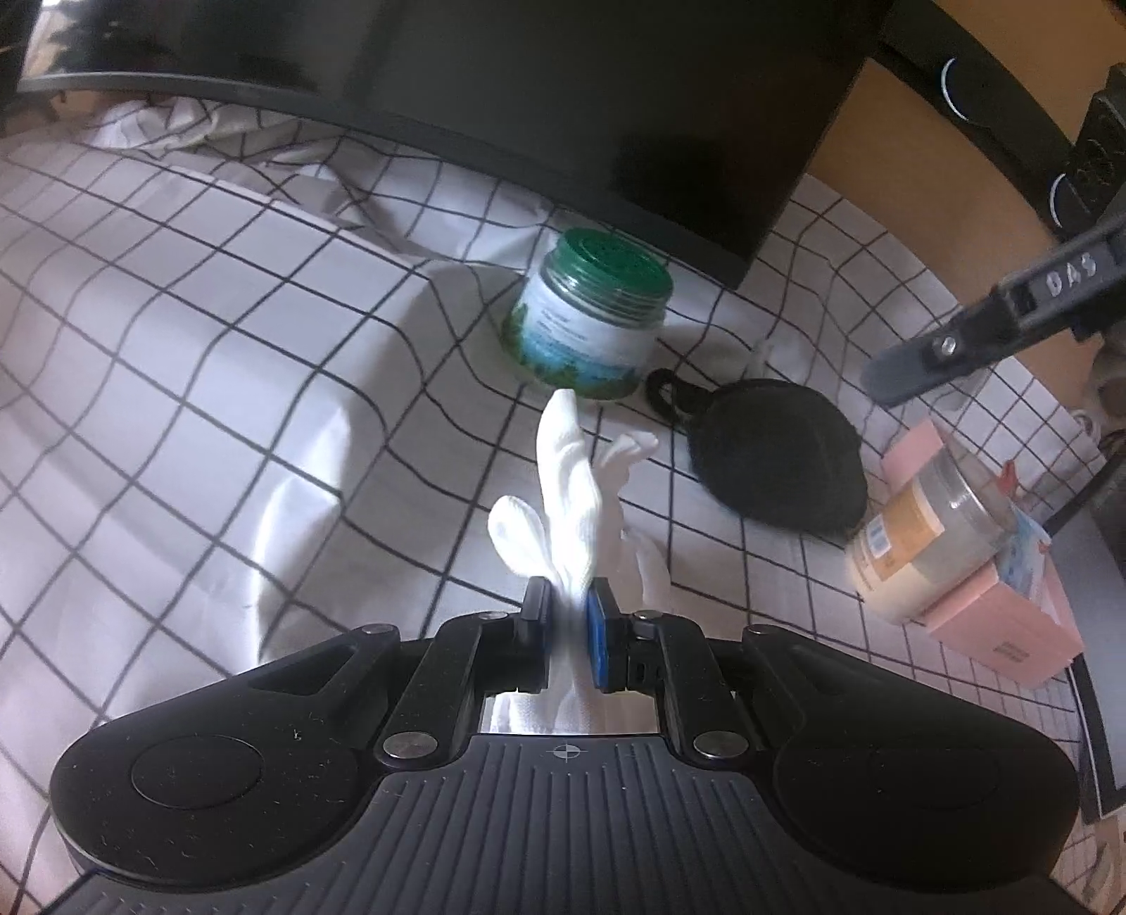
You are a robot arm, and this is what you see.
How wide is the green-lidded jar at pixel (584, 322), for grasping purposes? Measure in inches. 2.9
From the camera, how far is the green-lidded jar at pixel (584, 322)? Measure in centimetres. 24.8
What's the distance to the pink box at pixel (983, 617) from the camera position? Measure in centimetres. 26.5
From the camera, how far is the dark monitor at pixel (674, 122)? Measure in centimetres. 23.3
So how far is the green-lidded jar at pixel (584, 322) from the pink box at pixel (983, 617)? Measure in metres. 0.329
